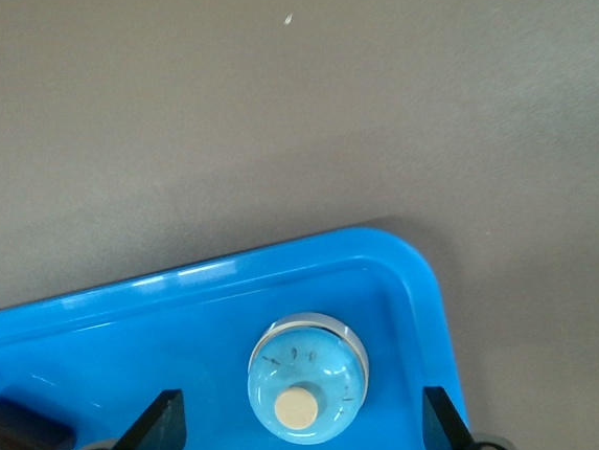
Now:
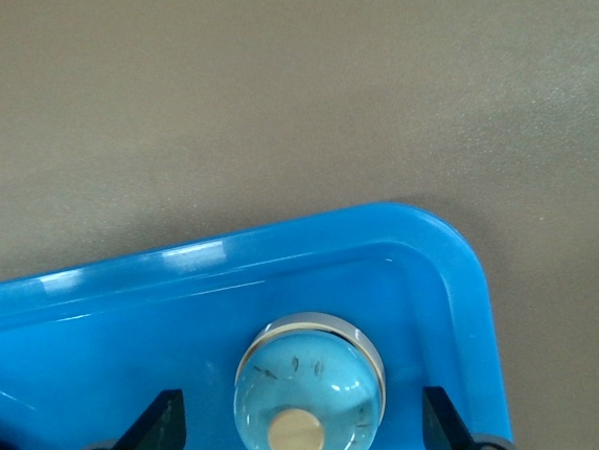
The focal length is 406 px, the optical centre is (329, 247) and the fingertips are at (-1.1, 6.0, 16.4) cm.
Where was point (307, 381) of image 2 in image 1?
[303, 367]
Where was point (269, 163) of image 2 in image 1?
[269, 194]
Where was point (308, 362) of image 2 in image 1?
[304, 352]
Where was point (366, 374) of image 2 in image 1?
[350, 360]
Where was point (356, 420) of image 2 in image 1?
[343, 395]
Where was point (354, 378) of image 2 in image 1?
[341, 363]
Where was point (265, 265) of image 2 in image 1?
[267, 278]
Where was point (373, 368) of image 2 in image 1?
[357, 356]
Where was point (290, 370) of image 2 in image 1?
[290, 358]
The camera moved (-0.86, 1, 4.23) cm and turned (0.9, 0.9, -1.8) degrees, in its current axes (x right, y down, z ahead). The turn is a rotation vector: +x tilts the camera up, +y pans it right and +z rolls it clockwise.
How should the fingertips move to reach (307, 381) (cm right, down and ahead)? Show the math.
Match in image 1: (303, 367)
Lens distortion: small
Without the rotation = (303, 367) rotated by (-0.9, -0.9, 1.8) degrees = (293, 373)
Shift in x = 293 - 307 = -14 px
Pixels from centre = 293 - 329 = -36 px
Depth = (focal length * move right - pixels from centre * move ahead) / shift = (406 * (-0.86) - (-36) * 4.23) / (-14) = (-349.16 - (-152.28)) / (-14) = -196.88 / (-14) = 14.1 cm
Right of the camera = (x - centre x) * depth / focal length = (307 - 329) * 14.1 / 406 = -0.8 cm
Down from the camera = (y - centre y) * depth / focal length = (381 - 247) * 14.1 / 406 = 4.7 cm
From the fingertips = (right, down, depth) - fingertips = (-0.8, 4.7, 14.1) - (-1.1, 6.0, 16.4) = (0.3, -1.3, -2.3) cm
Would closing now pinch that exact spot? maybe
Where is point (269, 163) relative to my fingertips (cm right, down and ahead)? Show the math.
Match in image 1: (269, 194)
Lens distortion: small
Without the rotation = (269, 194) rotated by (-0.9, -0.9, 1.8) degrees = (264, 198)
Shift in y = 198 - 163 = 35 px
Pixels from centre = 198 - 247 = -49 px
Depth = (focal length * move down - pixels from centre * move ahead) / shift = (406 * 1 - (-49) * 4.23) / 35 = (406 - (-207.27)) / 35 = 613.27 / 35 = 17.5 cm
Right of the camera = (x - centre x) * depth / focal length = (269 - 329) * 17.5 / 406 = -2.6 cm
Down from the camera = (y - centre y) * depth / focal length = (163 - 247) * 17.5 / 406 = -3.6 cm
From the fingertips = (right, down, depth) - fingertips = (-2.6, -3.6, 17.5) - (-1.1, 6.0, 16.4) = (-1.5, -9.6, 1.1) cm
Would closing now pinch that exact spot? no
